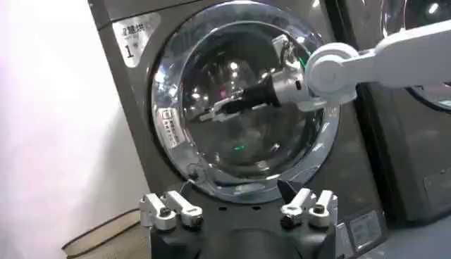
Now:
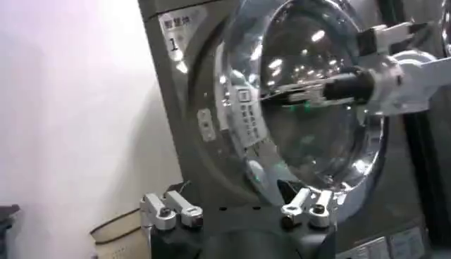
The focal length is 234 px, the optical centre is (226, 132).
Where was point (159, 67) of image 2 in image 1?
[116, 74]
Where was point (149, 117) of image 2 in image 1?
[121, 124]
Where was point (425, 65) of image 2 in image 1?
[346, 62]
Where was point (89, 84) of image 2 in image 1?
[54, 95]
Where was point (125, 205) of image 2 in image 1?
[100, 215]
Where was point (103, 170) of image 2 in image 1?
[75, 182]
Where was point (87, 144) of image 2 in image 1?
[56, 156]
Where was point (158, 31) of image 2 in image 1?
[112, 39]
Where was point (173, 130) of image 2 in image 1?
[133, 136]
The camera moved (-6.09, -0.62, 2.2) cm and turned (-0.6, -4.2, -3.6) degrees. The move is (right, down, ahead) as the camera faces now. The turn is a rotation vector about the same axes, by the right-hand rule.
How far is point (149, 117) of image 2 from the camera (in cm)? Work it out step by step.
Match in image 1: (121, 124)
Lens distortion: small
With the camera's turn undone = (121, 124) rotated by (0.6, 4.2, 3.6) degrees = (142, 116)
Shift in x = 142 - 149 = -7 px, too small to triangulate
Depth: about 143.9 cm
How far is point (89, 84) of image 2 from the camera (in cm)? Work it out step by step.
Match in image 1: (54, 95)
Lens distortion: small
With the camera's turn undone = (54, 95) rotated by (0.6, 4.2, 3.6) degrees = (81, 85)
Shift in x = 81 - 89 = -8 px, too small to triangulate
Depth: about 136.5 cm
